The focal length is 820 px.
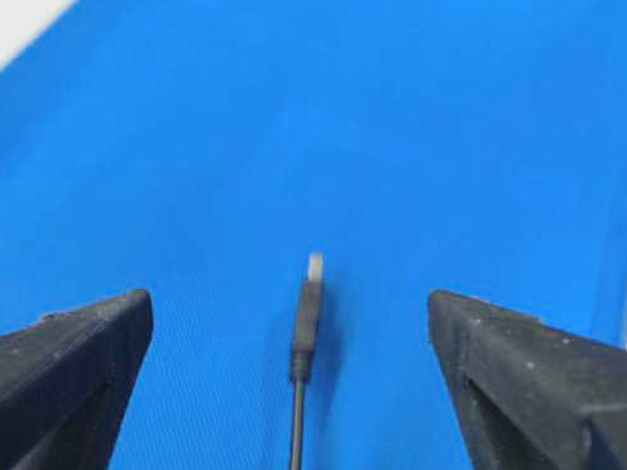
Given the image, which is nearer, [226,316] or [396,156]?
[226,316]

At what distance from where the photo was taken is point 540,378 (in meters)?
0.094

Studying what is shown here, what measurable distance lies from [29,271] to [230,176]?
8.3cm

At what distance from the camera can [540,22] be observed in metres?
0.407

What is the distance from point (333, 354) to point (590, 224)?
0.399 feet

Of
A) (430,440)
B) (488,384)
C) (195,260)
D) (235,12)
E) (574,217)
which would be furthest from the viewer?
(235,12)

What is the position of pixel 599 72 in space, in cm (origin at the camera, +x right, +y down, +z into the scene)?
(13.2, -7.5, 38.5)

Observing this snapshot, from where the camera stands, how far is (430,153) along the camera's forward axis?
1.099ft

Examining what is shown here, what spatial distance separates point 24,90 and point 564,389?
0.291m

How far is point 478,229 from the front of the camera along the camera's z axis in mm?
310

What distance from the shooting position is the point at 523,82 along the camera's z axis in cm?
37.3

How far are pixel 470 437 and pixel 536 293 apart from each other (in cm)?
16.9

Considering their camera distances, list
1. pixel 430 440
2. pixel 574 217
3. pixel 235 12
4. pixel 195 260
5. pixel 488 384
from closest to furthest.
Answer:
pixel 488 384, pixel 430 440, pixel 195 260, pixel 574 217, pixel 235 12

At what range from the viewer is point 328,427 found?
24.7 centimetres

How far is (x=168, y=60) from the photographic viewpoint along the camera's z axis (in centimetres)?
35.5

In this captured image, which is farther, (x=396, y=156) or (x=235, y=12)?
(x=235, y=12)

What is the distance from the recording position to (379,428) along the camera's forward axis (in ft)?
0.815

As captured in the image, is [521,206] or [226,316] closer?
[226,316]

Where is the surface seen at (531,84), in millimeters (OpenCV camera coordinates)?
(98, -68, 373)

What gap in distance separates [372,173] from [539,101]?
0.308ft

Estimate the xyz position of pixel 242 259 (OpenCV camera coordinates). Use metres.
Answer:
(-0.025, 0.009, 0.287)

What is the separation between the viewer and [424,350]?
27.0 cm

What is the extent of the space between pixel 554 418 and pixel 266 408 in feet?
0.551
